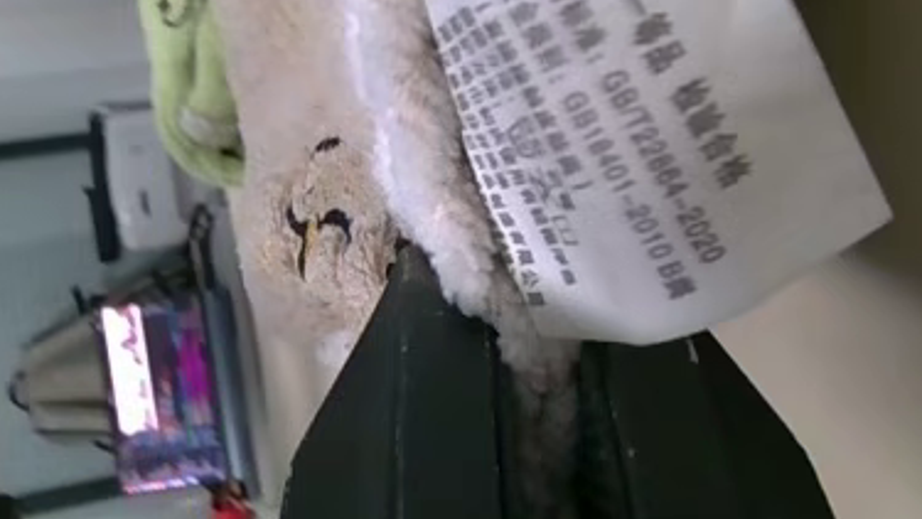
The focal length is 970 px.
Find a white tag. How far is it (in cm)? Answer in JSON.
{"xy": [665, 153], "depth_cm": 6.2}
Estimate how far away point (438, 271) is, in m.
0.07
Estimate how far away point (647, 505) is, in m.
0.06
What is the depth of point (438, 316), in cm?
7.1
